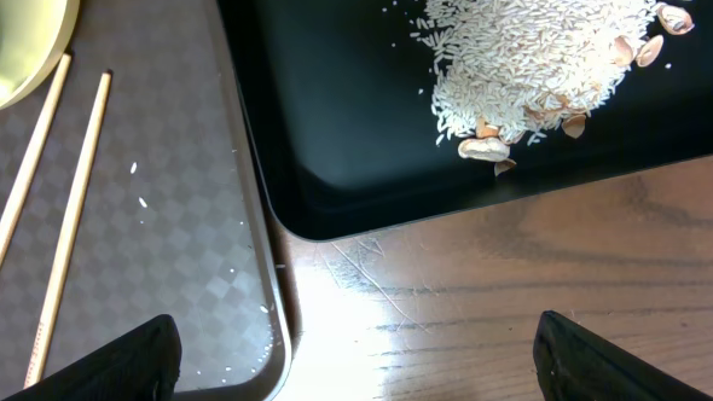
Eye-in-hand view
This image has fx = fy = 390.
deeper object, the surface at x=604, y=368 vs the surface at x=19, y=290 ... surface at x=19, y=290
the surface at x=575, y=48/the surface at x=221, y=267 closer to camera ... surface at x=575, y=48
camera depth of the surface at x=236, y=168 (cm) ... 24
the surface at x=221, y=267 → the surface at x=604, y=368 length (cm) ... 22
Euclidean distance the surface at x=635, y=143 to the surface at x=236, y=168 (cm) ... 23
the surface at x=635, y=143 camera distance (cm) ... 22
